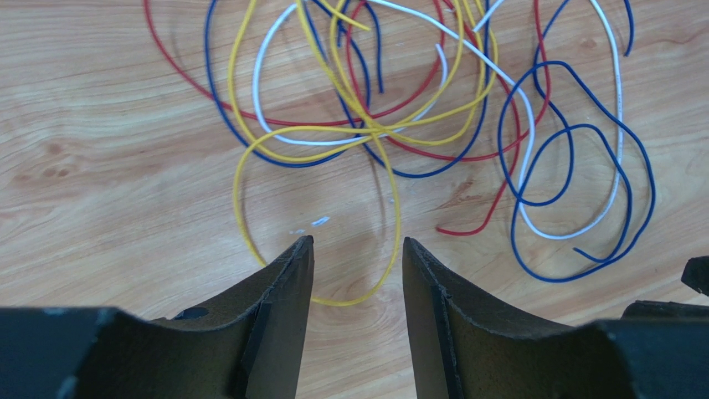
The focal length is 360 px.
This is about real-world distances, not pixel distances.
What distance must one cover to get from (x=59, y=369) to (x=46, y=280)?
0.18 meters

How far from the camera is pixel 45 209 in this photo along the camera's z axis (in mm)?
163

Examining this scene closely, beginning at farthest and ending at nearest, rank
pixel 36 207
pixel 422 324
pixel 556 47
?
pixel 556 47, pixel 36 207, pixel 422 324

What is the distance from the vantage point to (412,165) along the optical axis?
0.609ft

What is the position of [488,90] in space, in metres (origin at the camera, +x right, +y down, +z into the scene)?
(0.063, -0.055, 0.176)

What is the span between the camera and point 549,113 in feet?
0.64

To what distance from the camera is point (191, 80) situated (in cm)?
17.0

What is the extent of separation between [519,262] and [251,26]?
184 mm

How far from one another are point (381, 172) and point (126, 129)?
12.3cm

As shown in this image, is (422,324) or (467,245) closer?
(422,324)

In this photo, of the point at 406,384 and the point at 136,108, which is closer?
the point at 136,108

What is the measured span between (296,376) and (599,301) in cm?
18.2

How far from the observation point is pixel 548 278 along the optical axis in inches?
7.78

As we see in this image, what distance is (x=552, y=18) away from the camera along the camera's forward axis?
193mm

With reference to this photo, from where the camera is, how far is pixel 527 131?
0.586 ft

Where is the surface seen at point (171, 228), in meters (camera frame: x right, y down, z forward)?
(-0.090, 0.012, 0.170)

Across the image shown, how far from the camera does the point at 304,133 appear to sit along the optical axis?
0.584 feet
